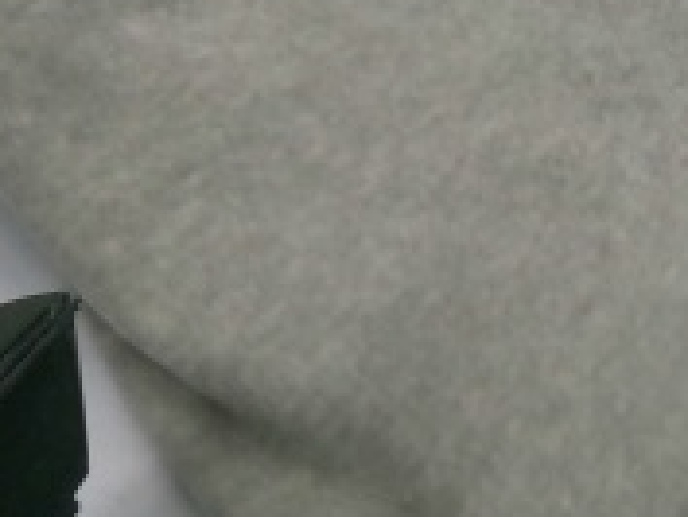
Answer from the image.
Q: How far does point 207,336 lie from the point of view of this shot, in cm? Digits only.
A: 14.2
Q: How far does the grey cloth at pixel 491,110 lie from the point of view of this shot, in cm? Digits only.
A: 18.9
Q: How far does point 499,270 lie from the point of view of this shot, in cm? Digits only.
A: 17.3
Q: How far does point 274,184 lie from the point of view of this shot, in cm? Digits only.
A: 16.0
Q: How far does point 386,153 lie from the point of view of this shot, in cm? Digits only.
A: 17.3
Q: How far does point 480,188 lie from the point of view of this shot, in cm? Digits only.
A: 18.0
